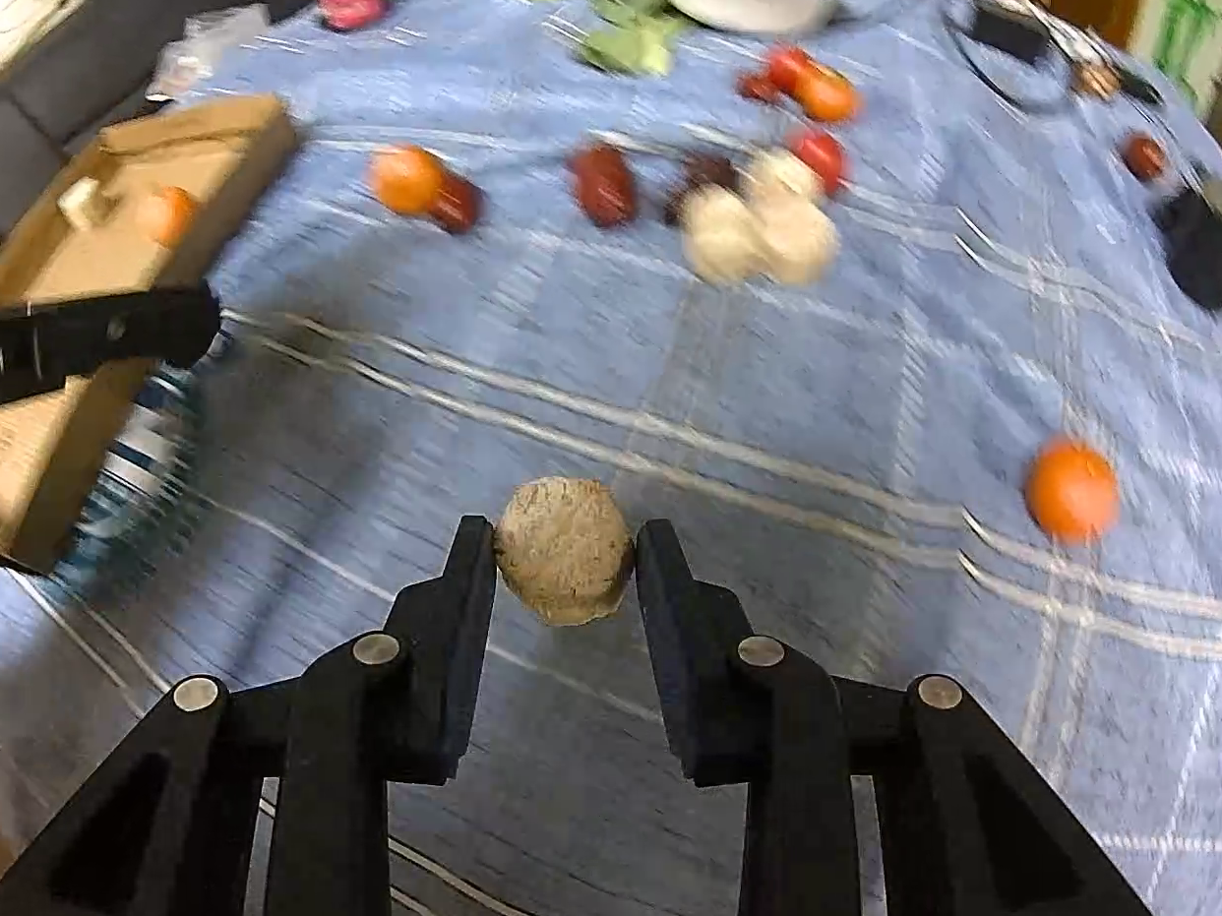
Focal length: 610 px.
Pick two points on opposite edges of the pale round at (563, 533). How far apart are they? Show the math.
Physical size: about 3.1 cm
Edge pixels: (563, 476), (563, 627)
Apparent size = 627 - 476 = 151 px
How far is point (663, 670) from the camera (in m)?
0.09
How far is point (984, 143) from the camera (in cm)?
23.0
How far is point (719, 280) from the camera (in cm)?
22.7
